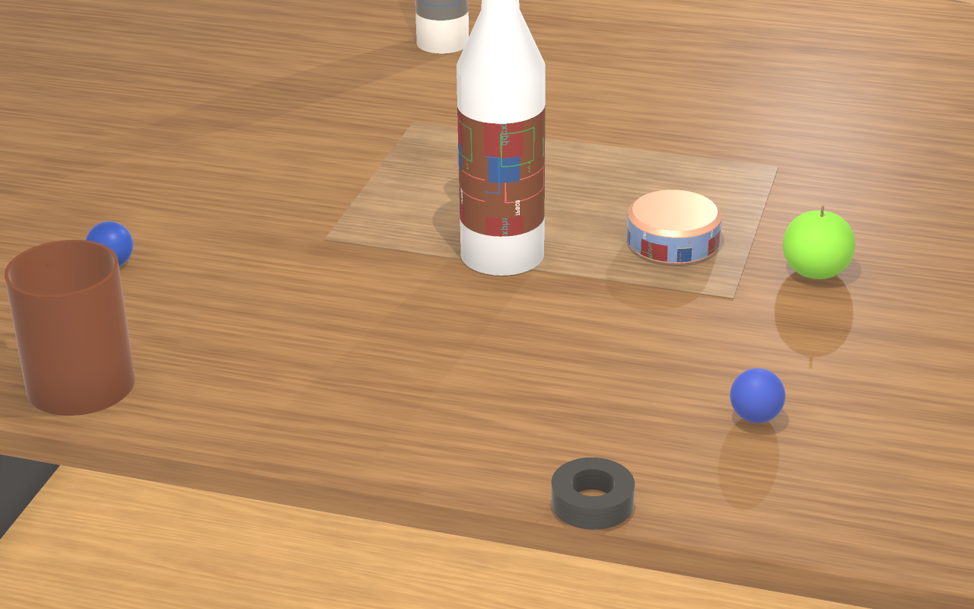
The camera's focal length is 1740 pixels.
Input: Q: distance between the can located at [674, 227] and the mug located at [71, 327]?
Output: roughly 0.54 m
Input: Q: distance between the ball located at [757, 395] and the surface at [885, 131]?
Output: roughly 0.56 m
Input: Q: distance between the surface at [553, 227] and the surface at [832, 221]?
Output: roughly 0.26 m
